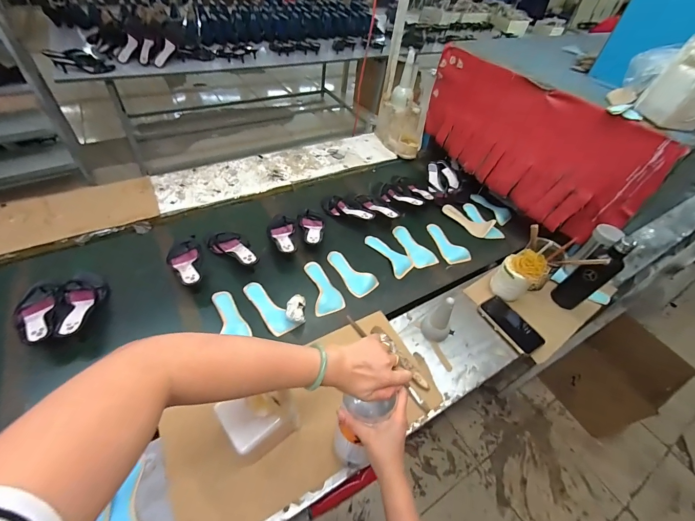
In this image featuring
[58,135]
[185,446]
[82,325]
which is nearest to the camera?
[185,446]

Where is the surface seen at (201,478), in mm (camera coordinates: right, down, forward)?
(-249, 373, 537)

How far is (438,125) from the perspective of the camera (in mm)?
1255

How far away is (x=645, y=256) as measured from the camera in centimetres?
104.8

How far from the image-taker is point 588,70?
1.00m

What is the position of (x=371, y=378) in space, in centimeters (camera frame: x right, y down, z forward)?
(3.3, 16.1, 42.9)

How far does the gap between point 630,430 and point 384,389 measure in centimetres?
161.2

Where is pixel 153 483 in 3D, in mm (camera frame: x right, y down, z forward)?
(-328, 378, 533)

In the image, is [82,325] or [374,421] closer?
[374,421]

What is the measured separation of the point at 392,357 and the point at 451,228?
29.73 inches

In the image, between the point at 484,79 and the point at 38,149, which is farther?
the point at 38,149

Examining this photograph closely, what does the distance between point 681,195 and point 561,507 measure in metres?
1.35

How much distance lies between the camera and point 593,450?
137.0 cm

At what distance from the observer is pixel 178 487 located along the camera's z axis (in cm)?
53.0

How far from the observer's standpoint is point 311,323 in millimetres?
800

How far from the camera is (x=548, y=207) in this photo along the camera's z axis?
97.6 cm

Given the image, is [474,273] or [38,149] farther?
[38,149]

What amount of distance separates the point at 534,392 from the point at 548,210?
968mm

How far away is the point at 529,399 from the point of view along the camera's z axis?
1.48 metres

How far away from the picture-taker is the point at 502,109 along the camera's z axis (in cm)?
102.9

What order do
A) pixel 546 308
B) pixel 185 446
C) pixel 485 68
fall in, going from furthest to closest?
pixel 485 68
pixel 546 308
pixel 185 446

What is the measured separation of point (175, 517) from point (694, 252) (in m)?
1.19

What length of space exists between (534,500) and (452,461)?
0.32 metres
